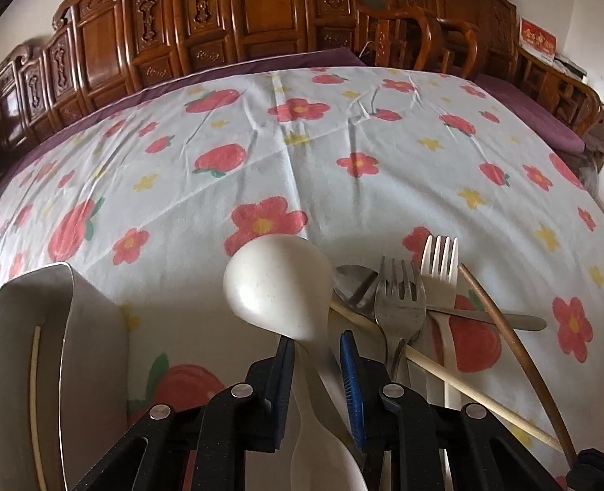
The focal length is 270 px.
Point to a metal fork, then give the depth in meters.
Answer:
(398,298), 0.133 meters

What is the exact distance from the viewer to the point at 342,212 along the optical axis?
0.186m

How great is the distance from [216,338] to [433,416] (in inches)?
4.52

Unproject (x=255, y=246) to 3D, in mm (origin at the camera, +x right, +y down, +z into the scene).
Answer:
(-23, 0, 132)

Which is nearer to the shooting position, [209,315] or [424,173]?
[209,315]

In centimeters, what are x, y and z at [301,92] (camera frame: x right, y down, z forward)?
(-0.3, -20.5, 32.3)

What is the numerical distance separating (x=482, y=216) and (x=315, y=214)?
0.133 meters

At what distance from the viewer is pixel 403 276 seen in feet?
0.473

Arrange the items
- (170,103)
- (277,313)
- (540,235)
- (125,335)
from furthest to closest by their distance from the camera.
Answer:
(170,103), (540,235), (125,335), (277,313)

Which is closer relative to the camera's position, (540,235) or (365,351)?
(365,351)

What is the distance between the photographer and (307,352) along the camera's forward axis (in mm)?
117

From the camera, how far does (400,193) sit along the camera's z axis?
197 millimetres

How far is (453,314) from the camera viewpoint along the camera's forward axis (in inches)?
5.33

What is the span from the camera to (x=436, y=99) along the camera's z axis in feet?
1.052

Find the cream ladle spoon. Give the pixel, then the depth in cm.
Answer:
(281, 287), 11.6 cm

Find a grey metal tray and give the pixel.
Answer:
(70, 338)

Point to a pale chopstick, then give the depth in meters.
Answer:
(451, 382), 0.107 meters

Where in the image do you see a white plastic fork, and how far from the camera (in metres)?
[440,258], 0.144 metres

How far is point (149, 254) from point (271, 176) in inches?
4.41

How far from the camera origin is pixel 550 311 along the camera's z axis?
12.9 centimetres

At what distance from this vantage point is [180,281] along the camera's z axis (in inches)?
6.32

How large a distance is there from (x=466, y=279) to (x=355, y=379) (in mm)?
114
